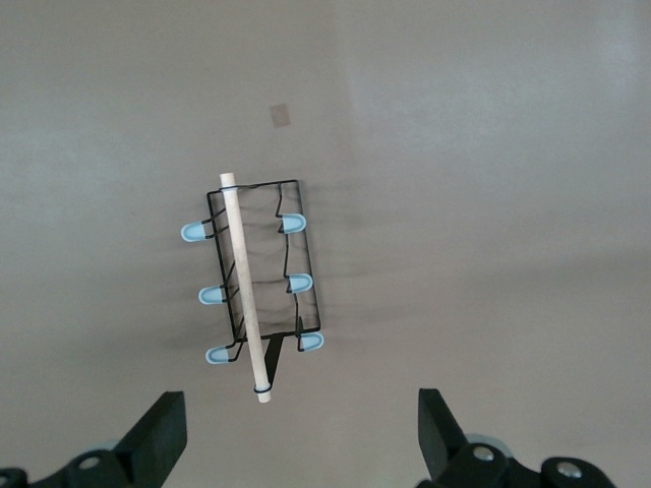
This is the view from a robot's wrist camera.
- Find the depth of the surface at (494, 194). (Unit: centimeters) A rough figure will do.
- 57 centimeters
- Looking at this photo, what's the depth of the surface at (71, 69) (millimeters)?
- 521 millimeters
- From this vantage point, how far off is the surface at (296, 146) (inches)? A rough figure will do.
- 22 inches
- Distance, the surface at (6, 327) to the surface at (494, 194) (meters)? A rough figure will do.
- 0.74 meters
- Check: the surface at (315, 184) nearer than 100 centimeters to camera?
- Yes
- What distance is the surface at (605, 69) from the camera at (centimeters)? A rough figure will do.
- 55 centimeters
